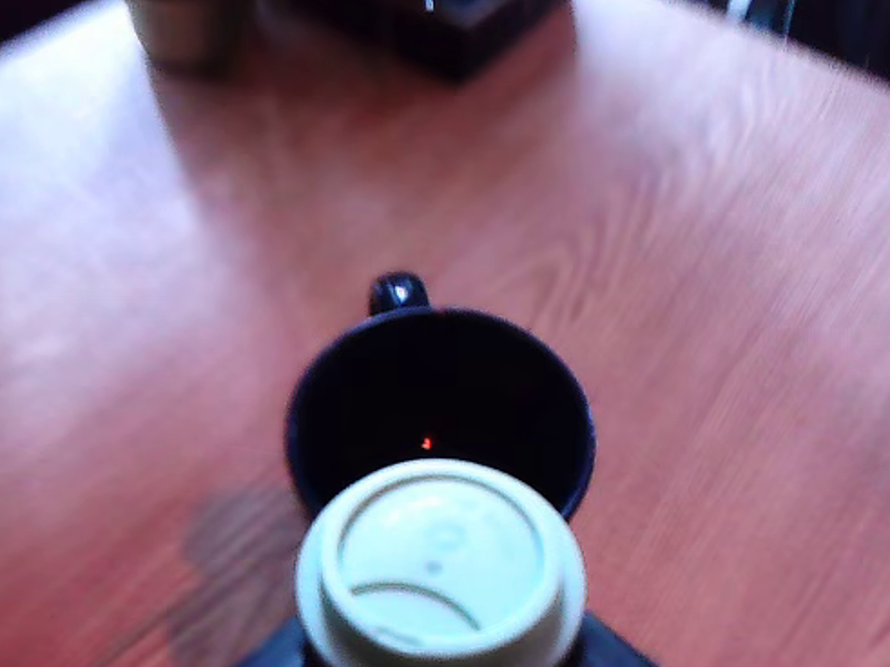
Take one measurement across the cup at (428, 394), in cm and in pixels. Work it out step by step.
True size ~ 7.9 cm
Opposite edges: (292, 394), (586, 396)
Apparent size = sqrt((586 - 292)**2 + (396 - 394)**2) = 294 px
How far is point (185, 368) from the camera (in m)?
0.342
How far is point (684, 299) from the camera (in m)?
0.362
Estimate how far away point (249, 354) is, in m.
0.346
